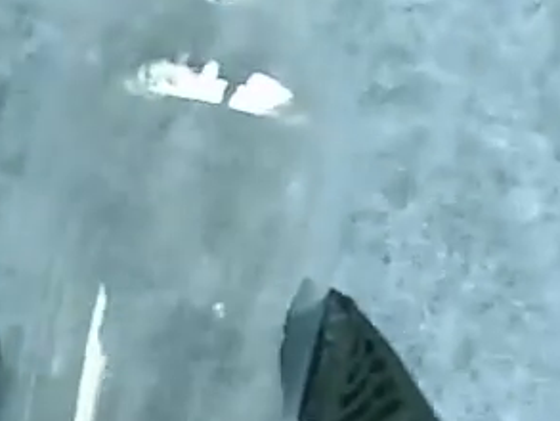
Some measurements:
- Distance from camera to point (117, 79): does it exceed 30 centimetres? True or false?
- false
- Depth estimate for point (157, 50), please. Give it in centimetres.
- approximately 12.2 centimetres
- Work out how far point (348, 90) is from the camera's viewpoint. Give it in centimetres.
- approximately 12.9 centimetres
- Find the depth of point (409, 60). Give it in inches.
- approximately 5.1 inches
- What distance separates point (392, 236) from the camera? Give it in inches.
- approximately 5.3 inches
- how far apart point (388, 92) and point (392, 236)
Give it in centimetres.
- approximately 2.2 centimetres
